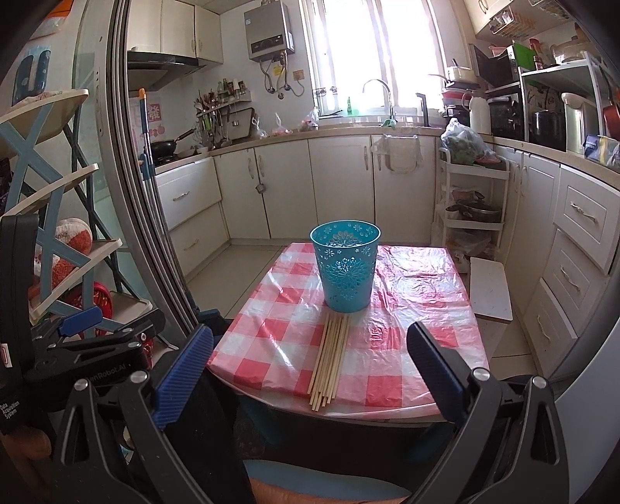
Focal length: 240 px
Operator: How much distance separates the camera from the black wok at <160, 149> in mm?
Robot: Approx. 1279mm
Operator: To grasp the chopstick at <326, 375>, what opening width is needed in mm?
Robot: Approx. 44mm
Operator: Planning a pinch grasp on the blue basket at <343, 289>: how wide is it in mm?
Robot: Approx. 108mm
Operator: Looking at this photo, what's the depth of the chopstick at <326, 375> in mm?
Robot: Approx. 346mm
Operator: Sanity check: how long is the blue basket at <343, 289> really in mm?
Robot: Approx. 189mm
